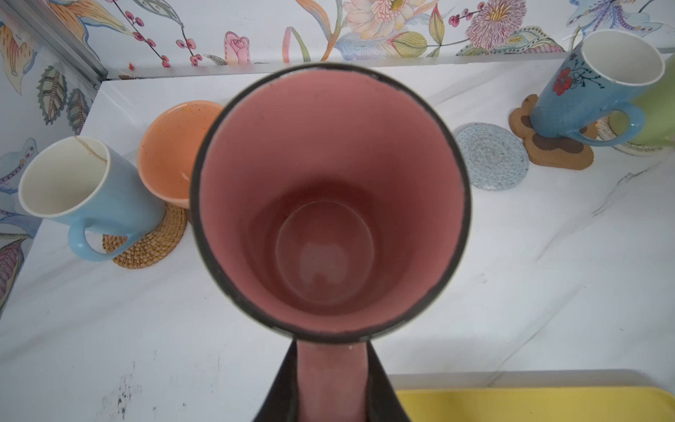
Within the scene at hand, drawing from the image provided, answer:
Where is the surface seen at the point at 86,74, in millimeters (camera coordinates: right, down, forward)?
(-464, -236, 431)

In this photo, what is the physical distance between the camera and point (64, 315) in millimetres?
284

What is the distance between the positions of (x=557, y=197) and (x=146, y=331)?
0.539 metres

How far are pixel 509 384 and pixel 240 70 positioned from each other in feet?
1.895

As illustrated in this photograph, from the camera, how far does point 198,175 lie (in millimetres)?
67

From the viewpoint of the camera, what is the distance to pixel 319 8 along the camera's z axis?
1.261ft

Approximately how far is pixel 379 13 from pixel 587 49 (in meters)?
0.279

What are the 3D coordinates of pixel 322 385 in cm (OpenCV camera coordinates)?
(-0.4, 4.3, 6.6)

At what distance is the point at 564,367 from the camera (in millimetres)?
268

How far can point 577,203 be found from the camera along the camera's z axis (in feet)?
1.093

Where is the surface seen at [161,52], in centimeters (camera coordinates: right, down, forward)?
(-32.2, -27.0, 43.1)

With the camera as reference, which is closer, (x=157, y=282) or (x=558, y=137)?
(x=157, y=282)

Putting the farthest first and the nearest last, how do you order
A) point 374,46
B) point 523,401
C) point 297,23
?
point 374,46, point 297,23, point 523,401

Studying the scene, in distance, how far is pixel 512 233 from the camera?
0.319 meters

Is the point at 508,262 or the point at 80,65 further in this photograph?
the point at 80,65

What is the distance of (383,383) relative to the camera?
0.069 metres

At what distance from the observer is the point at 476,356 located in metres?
0.271

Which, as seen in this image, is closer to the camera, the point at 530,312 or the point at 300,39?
the point at 530,312

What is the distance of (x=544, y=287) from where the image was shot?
11.64 inches

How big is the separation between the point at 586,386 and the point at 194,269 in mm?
447

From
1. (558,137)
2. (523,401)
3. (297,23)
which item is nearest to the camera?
(523,401)

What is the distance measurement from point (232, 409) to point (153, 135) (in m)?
0.291

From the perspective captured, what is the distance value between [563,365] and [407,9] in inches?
19.34
